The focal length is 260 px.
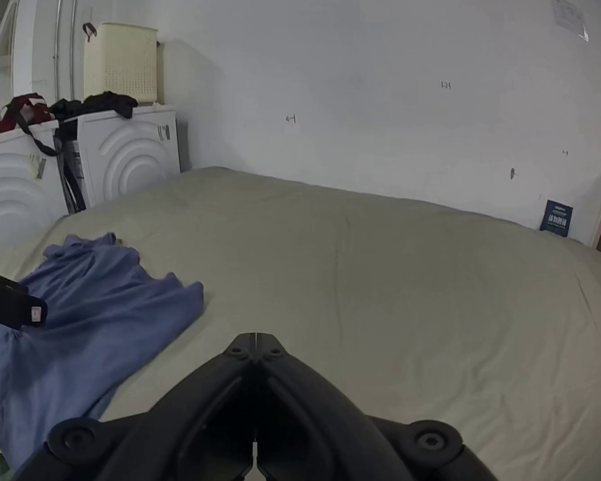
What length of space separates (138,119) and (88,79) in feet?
1.502

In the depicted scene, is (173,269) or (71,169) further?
(71,169)

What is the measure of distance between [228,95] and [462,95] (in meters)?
1.052

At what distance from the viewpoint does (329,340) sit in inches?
13.11

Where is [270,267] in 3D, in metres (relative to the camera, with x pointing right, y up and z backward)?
(-0.056, -0.050, -0.474)

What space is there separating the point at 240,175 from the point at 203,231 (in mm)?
569

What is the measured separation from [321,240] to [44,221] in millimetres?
928

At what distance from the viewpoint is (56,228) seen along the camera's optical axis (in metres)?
0.512

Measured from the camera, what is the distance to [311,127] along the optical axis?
1031 millimetres

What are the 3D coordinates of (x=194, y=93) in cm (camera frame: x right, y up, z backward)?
(-54.6, 79.5, -114.0)

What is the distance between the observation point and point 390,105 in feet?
2.898

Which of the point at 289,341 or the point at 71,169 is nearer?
the point at 289,341

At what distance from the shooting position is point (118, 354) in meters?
0.251

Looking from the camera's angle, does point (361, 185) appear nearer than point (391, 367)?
No

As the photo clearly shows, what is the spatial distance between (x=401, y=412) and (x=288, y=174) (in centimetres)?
106.3

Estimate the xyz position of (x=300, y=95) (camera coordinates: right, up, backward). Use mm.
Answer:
(16, 616, -986)

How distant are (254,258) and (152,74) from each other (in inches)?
51.02

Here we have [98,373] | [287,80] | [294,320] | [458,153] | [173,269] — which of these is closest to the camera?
[98,373]

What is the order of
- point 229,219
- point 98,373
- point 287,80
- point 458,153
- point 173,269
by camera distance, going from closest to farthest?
point 98,373, point 173,269, point 229,219, point 458,153, point 287,80

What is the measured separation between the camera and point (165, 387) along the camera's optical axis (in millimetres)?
236

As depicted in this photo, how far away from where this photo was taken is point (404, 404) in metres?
0.247

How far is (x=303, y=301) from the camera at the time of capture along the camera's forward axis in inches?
15.66

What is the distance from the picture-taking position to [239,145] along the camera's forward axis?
1.190 m
